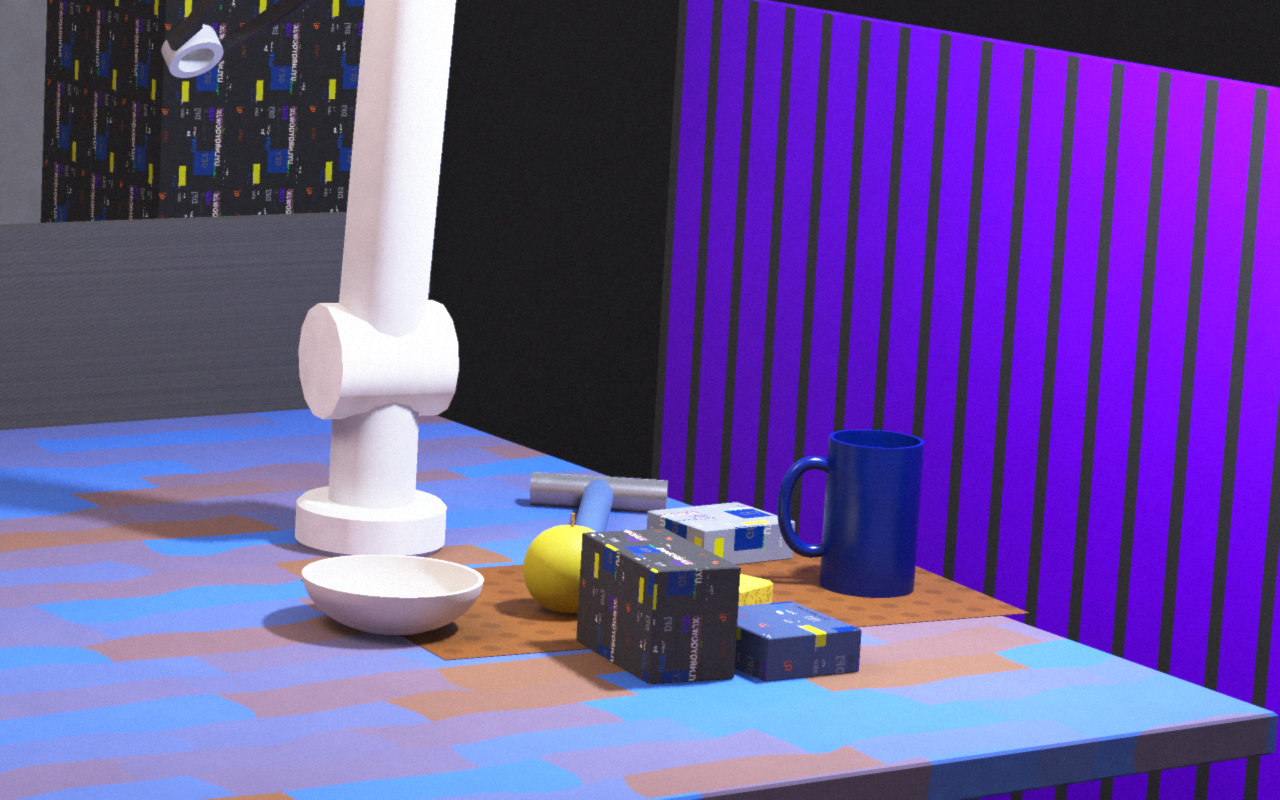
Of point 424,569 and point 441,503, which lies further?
point 441,503

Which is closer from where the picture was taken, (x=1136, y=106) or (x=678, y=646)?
(x=678, y=646)

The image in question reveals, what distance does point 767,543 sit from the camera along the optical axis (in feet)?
9.912

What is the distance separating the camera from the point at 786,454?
360.4 cm

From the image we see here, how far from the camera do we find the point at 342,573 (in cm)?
279.7

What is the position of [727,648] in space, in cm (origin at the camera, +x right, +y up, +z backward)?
(5.9, -16.8, -266.1)

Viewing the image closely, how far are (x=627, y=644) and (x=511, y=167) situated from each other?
15.111 ft

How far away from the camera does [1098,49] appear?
6.388 metres

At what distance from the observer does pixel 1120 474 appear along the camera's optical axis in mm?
3229

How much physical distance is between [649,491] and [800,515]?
17.82 inches

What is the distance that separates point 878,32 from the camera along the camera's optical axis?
11.340 ft

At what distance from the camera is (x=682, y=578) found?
263.6 centimetres

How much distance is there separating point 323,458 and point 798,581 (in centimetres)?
52.9

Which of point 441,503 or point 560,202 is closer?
point 441,503

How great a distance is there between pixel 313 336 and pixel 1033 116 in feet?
2.251

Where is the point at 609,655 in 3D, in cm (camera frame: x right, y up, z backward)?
(-2.1, -17.5, -269.5)

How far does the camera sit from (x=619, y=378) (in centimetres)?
711.7
